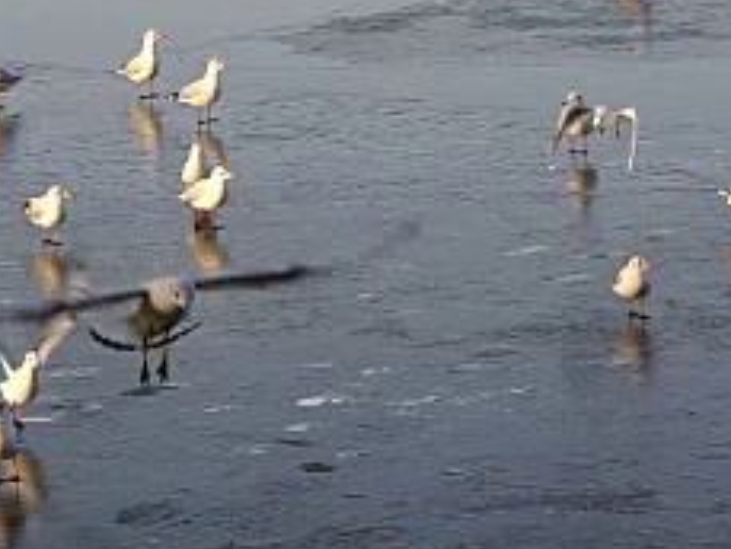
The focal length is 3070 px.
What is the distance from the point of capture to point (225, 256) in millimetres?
12882

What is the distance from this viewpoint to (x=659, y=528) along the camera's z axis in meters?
9.74

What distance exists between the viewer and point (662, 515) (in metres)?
9.85

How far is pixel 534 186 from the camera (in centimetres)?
1390

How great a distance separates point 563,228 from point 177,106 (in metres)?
3.02

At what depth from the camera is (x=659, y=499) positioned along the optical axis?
1000 cm

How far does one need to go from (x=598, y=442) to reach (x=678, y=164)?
3.86 metres

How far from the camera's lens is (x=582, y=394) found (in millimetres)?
11070

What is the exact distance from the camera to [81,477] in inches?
411

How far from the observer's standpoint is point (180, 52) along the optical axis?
16.7 meters

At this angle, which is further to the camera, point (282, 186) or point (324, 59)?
point (324, 59)

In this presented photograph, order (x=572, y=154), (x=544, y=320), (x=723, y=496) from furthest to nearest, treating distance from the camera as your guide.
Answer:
1. (x=572, y=154)
2. (x=544, y=320)
3. (x=723, y=496)

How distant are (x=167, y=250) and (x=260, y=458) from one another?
2.76 meters

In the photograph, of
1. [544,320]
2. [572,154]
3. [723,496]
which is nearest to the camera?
[723,496]

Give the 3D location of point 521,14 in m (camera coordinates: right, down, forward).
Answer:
(0.90, -1.50, 17.64)

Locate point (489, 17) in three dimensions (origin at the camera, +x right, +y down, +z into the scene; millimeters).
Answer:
(710, -1465, 17469)

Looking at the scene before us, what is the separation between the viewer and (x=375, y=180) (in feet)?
45.7

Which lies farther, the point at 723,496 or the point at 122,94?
the point at 122,94

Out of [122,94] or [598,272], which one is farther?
[122,94]

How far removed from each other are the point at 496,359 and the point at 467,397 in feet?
1.47

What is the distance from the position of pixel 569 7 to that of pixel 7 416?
7610 mm

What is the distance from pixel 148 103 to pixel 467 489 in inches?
232

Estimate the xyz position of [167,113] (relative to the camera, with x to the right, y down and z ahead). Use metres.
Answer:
(-1.00, -0.81, 15.48)
